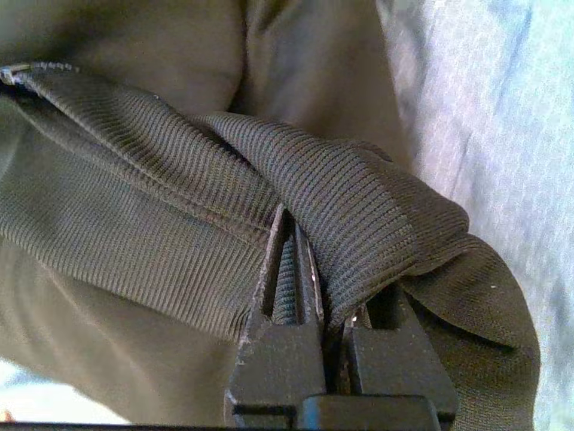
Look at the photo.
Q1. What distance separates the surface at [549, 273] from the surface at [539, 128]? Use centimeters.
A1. 7.3

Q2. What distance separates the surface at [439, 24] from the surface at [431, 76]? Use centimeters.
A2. 2.9

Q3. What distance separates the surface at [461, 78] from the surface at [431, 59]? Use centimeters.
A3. 2.0

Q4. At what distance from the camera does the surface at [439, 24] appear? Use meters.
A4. 0.217

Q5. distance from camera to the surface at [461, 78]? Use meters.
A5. 0.210

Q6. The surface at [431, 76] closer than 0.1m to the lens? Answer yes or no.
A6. no

